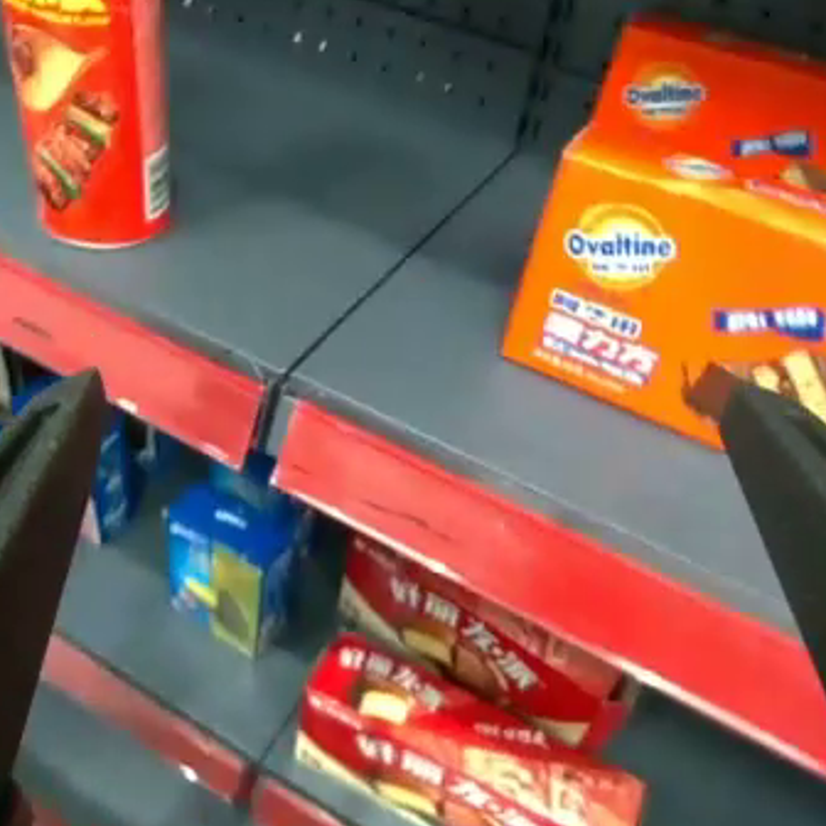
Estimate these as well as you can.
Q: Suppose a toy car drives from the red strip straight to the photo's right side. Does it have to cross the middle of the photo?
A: yes
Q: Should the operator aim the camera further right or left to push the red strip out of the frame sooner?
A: right
